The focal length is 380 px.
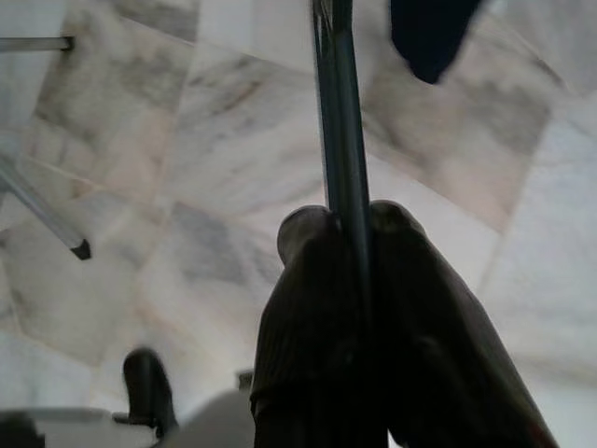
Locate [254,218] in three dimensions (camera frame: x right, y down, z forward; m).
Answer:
(-0.082, 0.004, 0.673)

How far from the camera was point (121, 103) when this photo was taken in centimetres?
76.0

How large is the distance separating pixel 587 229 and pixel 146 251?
765 millimetres

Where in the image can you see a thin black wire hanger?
[338, 140]

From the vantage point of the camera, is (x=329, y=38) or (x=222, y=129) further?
(x=222, y=129)

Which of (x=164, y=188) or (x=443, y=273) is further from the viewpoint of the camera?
(x=164, y=188)

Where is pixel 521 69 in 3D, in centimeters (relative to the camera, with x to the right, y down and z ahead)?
(39.7, -26.3, 66.6)

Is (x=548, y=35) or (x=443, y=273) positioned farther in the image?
(x=548, y=35)

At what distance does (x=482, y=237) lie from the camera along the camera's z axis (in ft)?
2.067

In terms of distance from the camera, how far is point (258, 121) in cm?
70.1

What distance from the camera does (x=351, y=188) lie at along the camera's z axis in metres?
0.082

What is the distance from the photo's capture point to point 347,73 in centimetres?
8.5

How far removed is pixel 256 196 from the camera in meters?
0.680

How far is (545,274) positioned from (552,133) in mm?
244

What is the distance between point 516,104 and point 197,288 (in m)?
0.653

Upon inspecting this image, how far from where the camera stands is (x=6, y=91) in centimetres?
83.0

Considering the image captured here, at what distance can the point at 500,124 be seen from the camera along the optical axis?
2.148ft

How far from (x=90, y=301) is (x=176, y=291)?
0.170m
